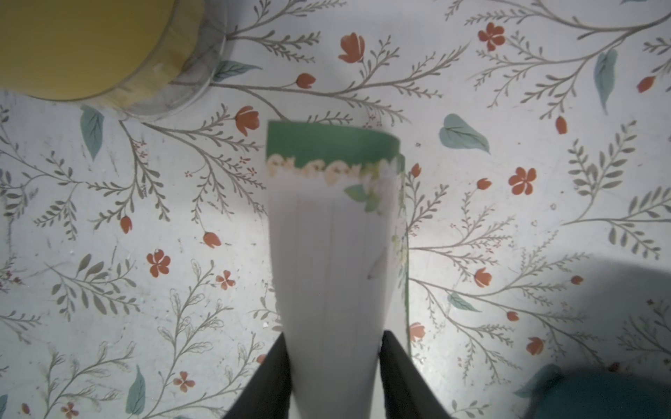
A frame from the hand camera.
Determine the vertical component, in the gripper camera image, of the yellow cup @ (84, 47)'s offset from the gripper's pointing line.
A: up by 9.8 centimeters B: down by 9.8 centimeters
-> A
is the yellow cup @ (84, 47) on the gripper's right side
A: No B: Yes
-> A
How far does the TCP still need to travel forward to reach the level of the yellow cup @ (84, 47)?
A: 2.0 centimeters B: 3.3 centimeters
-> B
